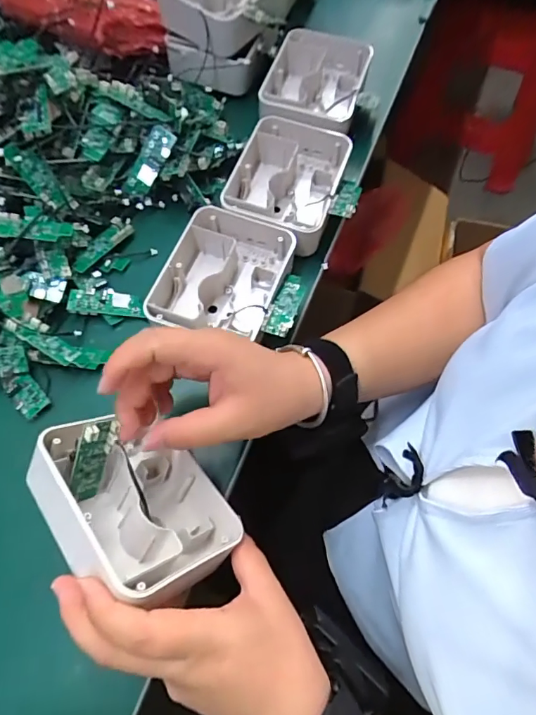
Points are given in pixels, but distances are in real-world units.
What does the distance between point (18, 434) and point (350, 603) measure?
13.28 inches

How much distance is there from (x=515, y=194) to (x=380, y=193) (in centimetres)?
70.3

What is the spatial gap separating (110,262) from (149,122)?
13.8cm

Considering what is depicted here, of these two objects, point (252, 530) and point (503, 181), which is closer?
point (252, 530)

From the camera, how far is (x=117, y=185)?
45.6cm

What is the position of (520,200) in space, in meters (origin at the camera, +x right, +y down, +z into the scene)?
(0.755, -0.468, 1.379)

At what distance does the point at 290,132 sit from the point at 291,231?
0.12 meters

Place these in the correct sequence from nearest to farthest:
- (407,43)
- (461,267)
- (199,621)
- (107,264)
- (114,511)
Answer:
1. (199,621)
2. (114,511)
3. (461,267)
4. (107,264)
5. (407,43)

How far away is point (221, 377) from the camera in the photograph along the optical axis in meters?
0.29

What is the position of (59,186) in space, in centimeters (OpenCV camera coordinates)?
(-19.1, -15.7, 42.2)

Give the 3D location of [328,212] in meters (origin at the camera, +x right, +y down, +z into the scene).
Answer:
(0.055, -0.133, 0.423)

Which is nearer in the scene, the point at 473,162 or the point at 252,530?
the point at 252,530

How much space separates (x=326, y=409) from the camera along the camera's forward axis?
33.9 cm

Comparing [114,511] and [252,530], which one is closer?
[114,511]

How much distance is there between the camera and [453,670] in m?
0.24

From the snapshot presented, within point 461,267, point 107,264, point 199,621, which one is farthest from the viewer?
point 107,264

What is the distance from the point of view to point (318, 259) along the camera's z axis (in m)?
0.45

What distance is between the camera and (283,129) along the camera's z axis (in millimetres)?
464

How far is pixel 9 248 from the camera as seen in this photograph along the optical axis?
398 mm

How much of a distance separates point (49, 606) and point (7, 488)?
102 mm

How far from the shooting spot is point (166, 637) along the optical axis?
24.4cm

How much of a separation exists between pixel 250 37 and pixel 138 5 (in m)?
0.12

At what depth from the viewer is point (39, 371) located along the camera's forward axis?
0.41 m
